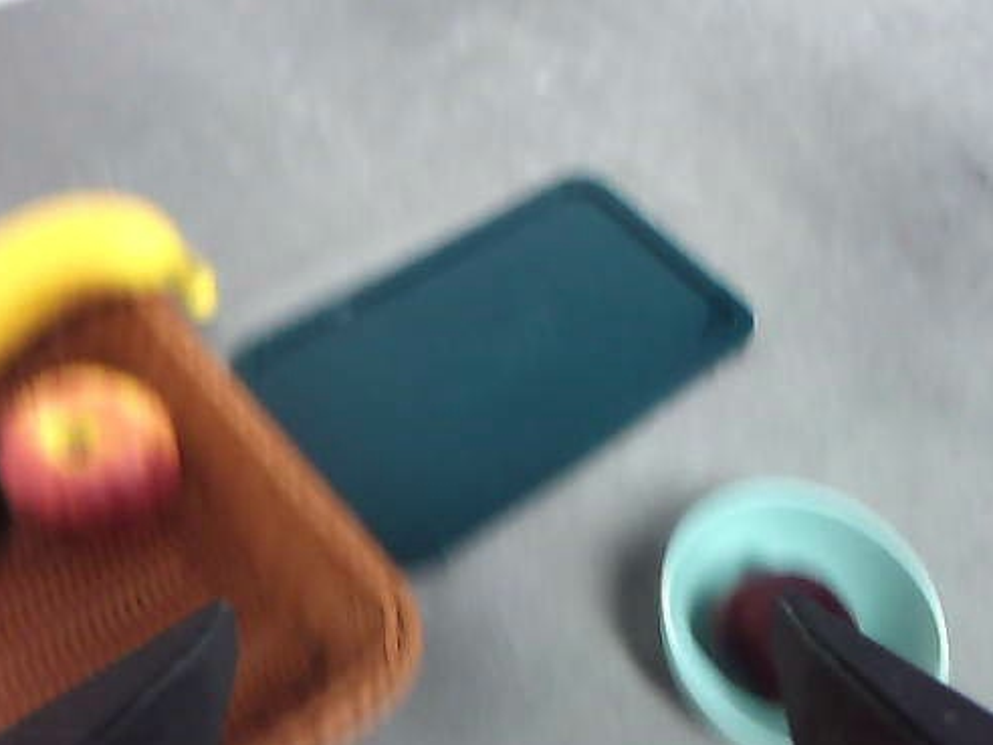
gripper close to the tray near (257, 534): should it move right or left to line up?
Left.

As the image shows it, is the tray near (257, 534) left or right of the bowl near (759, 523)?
Left.

